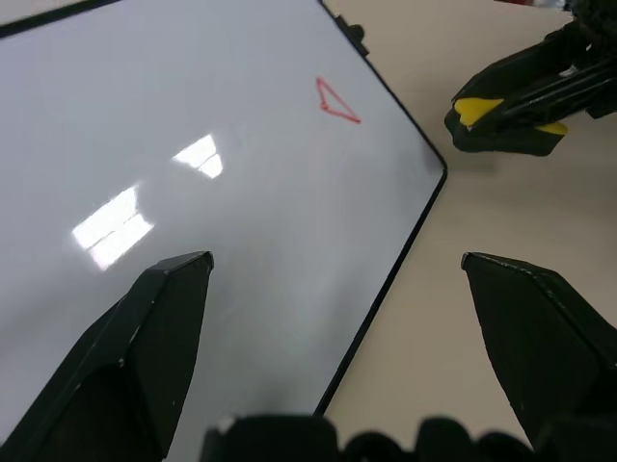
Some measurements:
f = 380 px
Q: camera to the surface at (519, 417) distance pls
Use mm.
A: About 78 mm from the camera.
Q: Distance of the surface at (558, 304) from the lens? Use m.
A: About 0.068 m.
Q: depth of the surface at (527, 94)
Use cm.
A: 20.1 cm.
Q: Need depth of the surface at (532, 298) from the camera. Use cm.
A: It's 7.4 cm away.
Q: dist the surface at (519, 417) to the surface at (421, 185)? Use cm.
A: Best guess: 19.5 cm.
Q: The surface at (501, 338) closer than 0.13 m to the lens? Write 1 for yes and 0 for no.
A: 1
